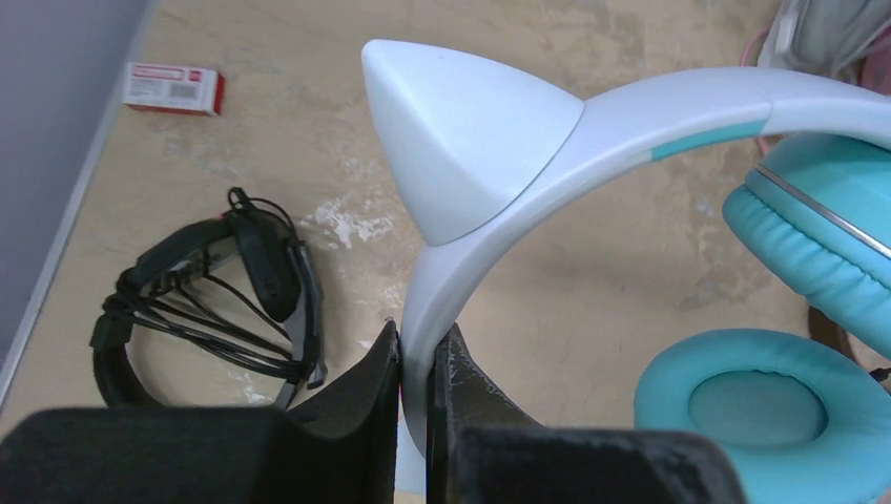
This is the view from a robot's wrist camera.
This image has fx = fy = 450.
<question>Want the small red-and-white box seen at (173, 87) farther from the image centre? Push it from which side, right or left?</question>
<answer>right</answer>
<question>Were the wrist camera rolled upside down about its lens axis, would the teal-and-white headphones seen at (504, 168) show up to the right or left of the black headphones seen at (210, 305)?</question>
<answer>left</answer>
<question>A puck slides from the black headphones seen at (210, 305) horizontally toward the right border of the image. Will it go over the image's central vertical line?</question>
<answer>yes</answer>
